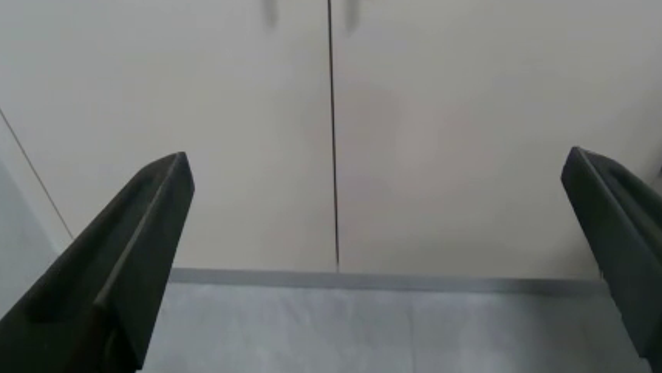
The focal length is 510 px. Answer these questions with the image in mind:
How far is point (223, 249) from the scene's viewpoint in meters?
0.640

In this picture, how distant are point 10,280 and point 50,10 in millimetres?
311

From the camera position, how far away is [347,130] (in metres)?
0.502

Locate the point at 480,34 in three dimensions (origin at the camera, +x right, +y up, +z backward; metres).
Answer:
(0.128, 0.130, -0.431)

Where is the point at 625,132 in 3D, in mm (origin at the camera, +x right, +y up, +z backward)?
(289, 53, -486)

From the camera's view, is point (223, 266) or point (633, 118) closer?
point (633, 118)

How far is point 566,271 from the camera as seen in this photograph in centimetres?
62.1

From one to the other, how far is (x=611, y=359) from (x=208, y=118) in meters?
0.652

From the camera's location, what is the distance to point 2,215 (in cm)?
56.2

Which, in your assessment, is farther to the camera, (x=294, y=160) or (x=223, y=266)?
(x=223, y=266)

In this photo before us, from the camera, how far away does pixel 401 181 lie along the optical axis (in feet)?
1.776

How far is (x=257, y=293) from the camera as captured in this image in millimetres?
786

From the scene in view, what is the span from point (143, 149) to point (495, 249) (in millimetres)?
416

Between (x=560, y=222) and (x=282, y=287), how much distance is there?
0.419 metres

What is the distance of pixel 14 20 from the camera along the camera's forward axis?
1.492 feet

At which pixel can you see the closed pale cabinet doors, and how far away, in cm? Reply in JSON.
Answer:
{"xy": [500, 59], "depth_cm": 44.5}

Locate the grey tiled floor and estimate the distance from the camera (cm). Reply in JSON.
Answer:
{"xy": [361, 353], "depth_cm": 73.0}

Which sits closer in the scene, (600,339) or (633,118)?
(633,118)

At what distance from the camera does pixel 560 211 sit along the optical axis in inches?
22.15
